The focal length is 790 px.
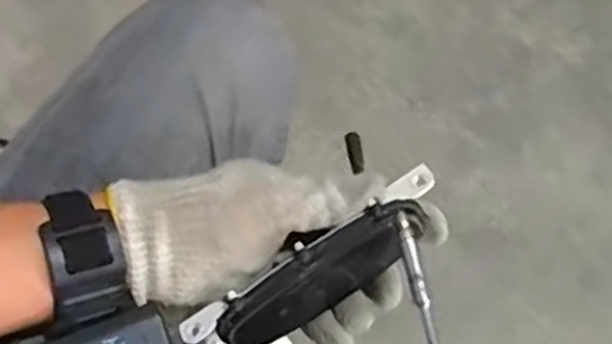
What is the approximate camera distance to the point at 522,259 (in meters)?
0.903

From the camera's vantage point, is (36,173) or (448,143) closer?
(36,173)

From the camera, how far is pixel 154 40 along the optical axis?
1.578 feet

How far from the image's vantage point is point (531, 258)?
90.4 cm

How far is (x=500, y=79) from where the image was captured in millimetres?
932

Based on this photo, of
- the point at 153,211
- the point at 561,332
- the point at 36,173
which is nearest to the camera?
the point at 153,211

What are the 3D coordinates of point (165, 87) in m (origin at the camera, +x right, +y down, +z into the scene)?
(-0.082, -0.049, 0.460)

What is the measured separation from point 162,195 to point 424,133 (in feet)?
1.880

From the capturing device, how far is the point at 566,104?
3.007 feet

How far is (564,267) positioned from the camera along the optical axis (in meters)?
0.905

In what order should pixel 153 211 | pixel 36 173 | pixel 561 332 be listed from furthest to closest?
pixel 561 332
pixel 36 173
pixel 153 211

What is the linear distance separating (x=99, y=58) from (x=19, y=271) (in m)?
0.157

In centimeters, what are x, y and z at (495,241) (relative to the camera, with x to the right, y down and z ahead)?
(22.0, 8.1, 90.6)

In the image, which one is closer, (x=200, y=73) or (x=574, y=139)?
(x=200, y=73)

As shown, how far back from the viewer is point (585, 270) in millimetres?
865

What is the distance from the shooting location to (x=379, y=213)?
41.4 cm

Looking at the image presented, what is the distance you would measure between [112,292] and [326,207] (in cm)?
11.7

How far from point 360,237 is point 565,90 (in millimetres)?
590

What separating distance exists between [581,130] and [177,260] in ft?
2.126

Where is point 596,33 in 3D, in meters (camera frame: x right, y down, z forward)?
(0.344, -0.163, 0.925)

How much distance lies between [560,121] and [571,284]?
191 millimetres

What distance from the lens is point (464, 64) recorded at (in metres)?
0.938

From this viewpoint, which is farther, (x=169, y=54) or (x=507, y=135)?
(x=507, y=135)
